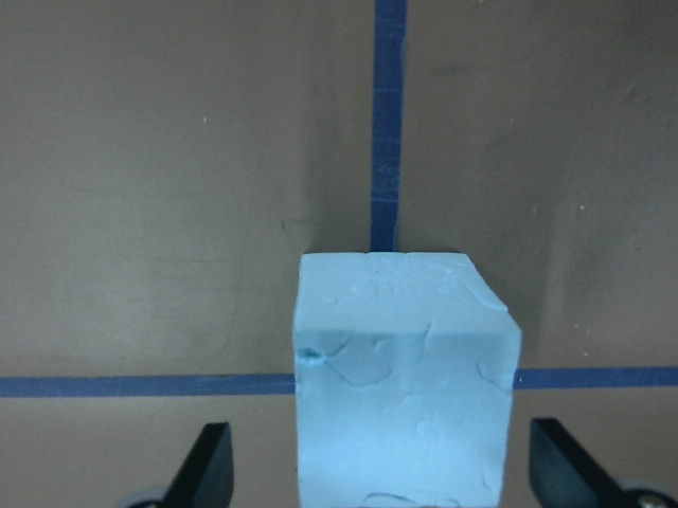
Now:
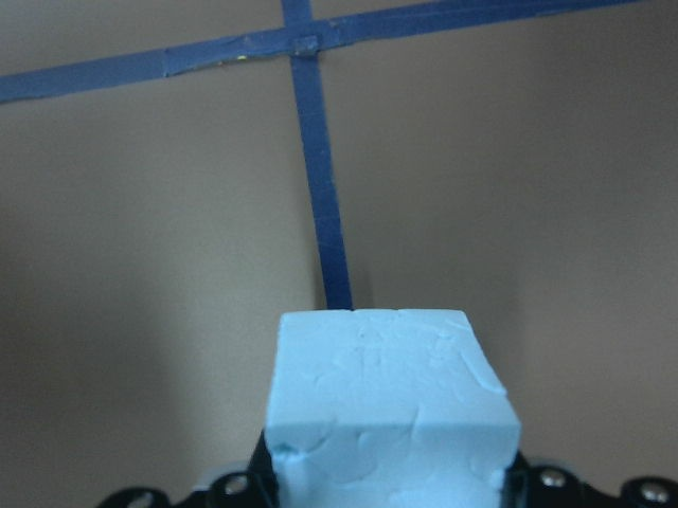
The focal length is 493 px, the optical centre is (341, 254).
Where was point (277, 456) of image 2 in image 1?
moved
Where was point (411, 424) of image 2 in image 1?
moved
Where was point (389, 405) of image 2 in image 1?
moved
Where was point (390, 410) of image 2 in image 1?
moved
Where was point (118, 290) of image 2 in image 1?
out of view
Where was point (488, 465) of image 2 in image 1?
moved
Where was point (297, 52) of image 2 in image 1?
out of view
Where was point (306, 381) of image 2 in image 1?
moved
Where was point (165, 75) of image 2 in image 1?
out of view
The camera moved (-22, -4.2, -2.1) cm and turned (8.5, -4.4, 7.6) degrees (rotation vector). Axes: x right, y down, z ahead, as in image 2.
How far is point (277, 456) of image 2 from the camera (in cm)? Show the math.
Same point in image 1: it moved, so can't triangulate
Depth: about 11.4 cm
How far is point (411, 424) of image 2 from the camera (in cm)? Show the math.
Same point in image 1: it moved, so can't triangulate
Depth: about 11.4 cm
